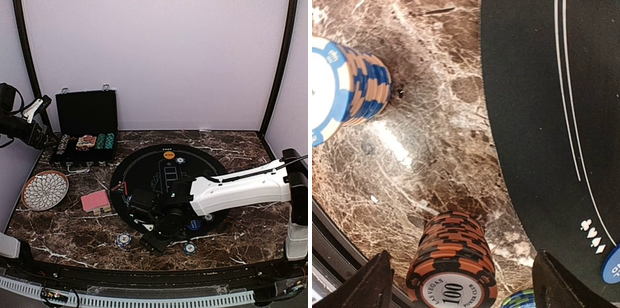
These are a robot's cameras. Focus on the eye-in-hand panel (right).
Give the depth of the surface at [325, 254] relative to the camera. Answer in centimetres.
The depth is 13.8 centimetres.
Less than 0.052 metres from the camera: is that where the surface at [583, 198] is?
no
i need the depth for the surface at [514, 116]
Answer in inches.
Estimated at 4.6 inches.
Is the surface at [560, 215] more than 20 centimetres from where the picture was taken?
no
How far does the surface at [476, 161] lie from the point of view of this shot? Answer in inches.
It's 4.9 inches away.
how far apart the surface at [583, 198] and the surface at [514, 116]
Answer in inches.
~2.8 inches
